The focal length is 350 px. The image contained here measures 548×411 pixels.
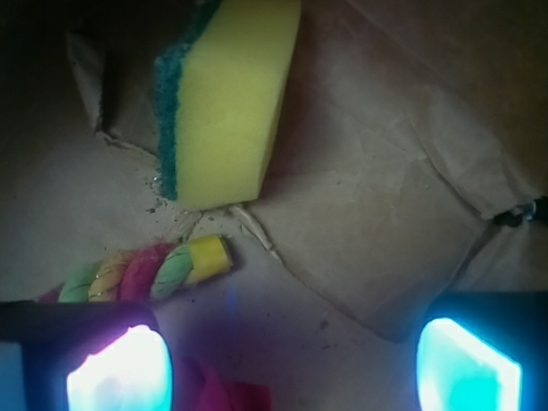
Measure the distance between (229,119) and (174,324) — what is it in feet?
0.23

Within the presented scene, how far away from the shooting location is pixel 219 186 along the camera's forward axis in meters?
0.10

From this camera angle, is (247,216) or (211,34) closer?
(211,34)

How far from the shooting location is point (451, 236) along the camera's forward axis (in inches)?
4.54

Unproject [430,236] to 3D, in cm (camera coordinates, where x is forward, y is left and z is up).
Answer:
(11.6, -5.3, -1.1)

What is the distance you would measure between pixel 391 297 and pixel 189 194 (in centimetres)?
7.2

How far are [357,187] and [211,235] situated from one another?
0.172 ft

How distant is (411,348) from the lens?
109 mm

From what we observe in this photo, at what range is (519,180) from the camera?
0.323 ft

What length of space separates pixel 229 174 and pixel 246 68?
0.094ft

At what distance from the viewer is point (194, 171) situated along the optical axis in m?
0.09

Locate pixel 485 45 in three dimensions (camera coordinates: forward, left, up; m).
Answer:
(0.086, -0.056, 0.042)

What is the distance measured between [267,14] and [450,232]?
9.1cm

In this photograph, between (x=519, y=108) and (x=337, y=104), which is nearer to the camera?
(x=519, y=108)

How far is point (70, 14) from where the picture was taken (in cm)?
11.4

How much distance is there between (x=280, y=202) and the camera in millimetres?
118

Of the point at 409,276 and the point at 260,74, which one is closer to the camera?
the point at 260,74

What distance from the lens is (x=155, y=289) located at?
10.1cm

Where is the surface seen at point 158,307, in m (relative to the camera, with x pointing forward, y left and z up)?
(0.112, 0.037, -0.033)

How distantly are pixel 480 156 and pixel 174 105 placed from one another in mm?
91

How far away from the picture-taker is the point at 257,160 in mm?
93
